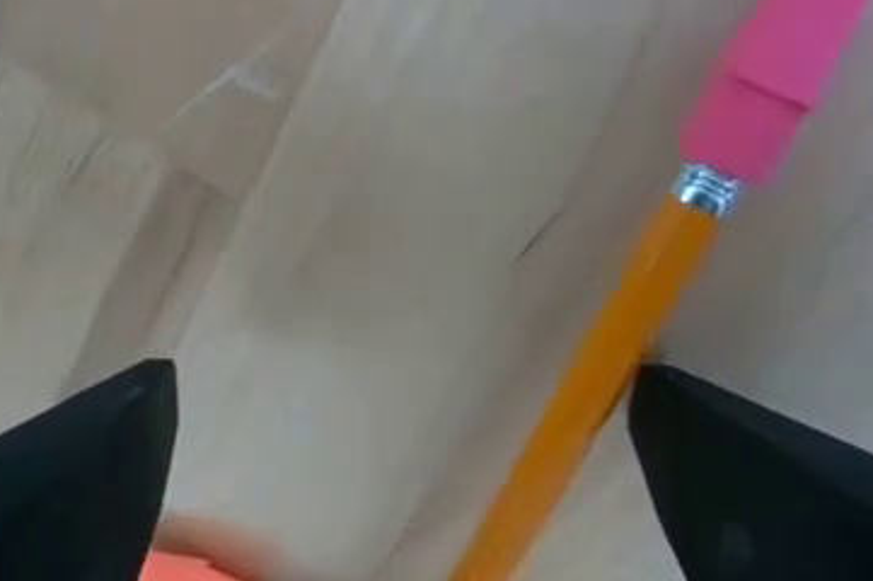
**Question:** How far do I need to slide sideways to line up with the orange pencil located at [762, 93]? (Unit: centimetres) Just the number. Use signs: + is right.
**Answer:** +3.6

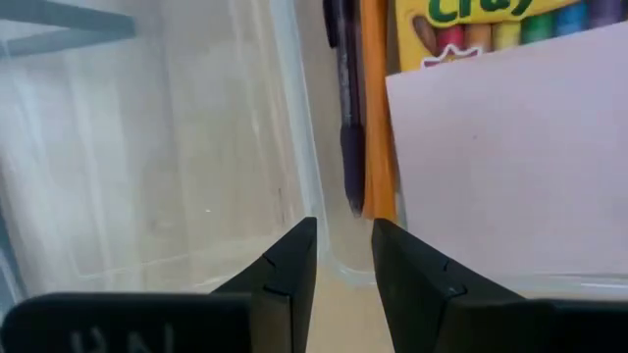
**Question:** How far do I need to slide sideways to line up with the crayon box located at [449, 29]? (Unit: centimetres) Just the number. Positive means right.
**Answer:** +3.2

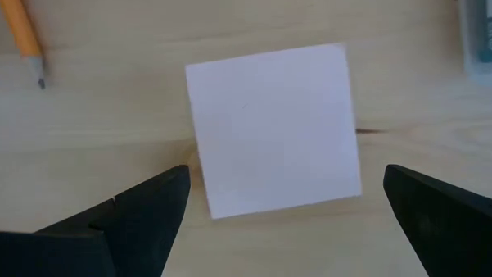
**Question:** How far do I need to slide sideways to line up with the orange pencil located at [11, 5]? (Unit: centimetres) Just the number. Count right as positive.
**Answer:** -12.4

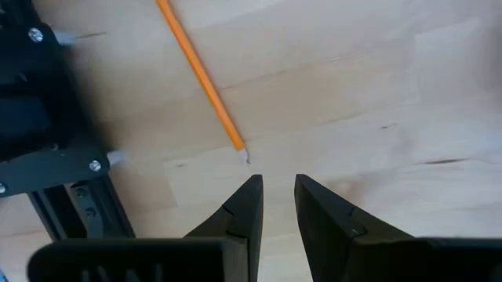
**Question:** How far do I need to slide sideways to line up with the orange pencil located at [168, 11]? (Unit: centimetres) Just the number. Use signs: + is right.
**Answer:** -7.4

